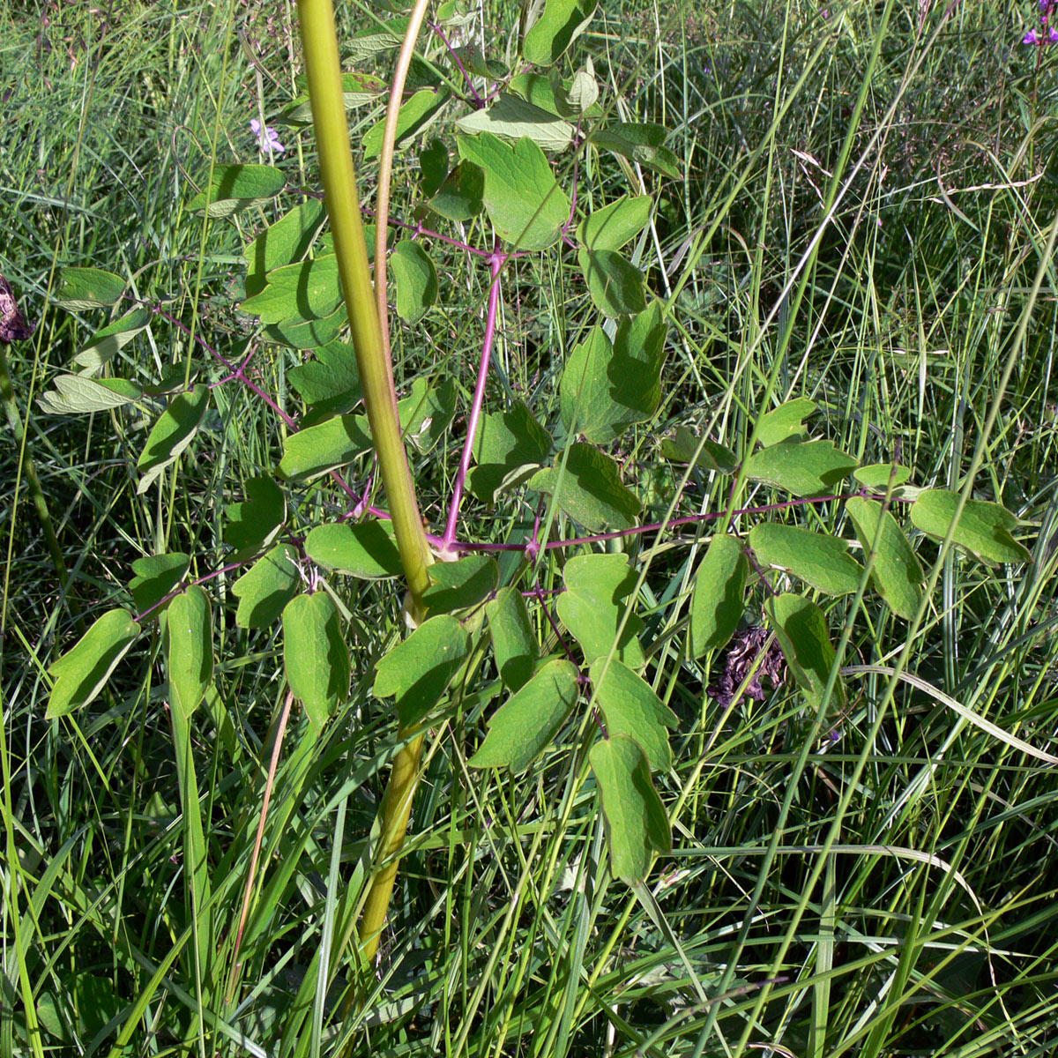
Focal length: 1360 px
the green leaflet at (629, 808) depth from viewpoint: 305 mm
line length the purple stem branch at (477, 400) to the green leaflet at (629, 808): 104 mm
depth reading for the surface at (499, 139): 330 mm
est. distance the surface at (510, 165) to the surface at (499, 139): 7 mm
depth at the purple stem branch at (477, 400): 333 mm
range the surface at (590, 495) to the surface at (494, 598): 34 mm
the surface at (590, 495) distance from lens: 326 mm
